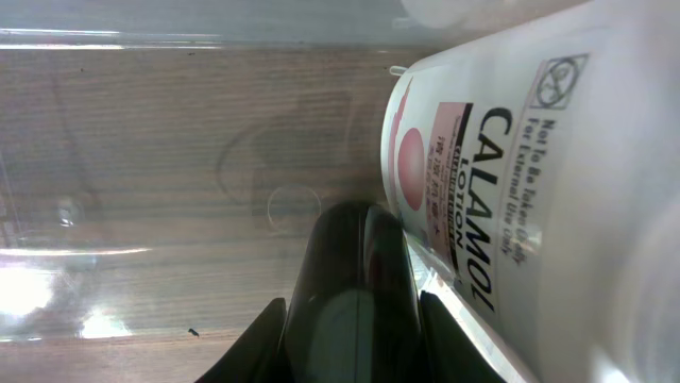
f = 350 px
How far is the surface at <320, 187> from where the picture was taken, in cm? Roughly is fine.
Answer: 13
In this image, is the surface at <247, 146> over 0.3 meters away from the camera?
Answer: Nope
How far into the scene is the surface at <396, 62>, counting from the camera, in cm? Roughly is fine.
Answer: 12
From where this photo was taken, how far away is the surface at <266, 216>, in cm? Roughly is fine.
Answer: 13
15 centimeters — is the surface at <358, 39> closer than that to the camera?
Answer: Yep
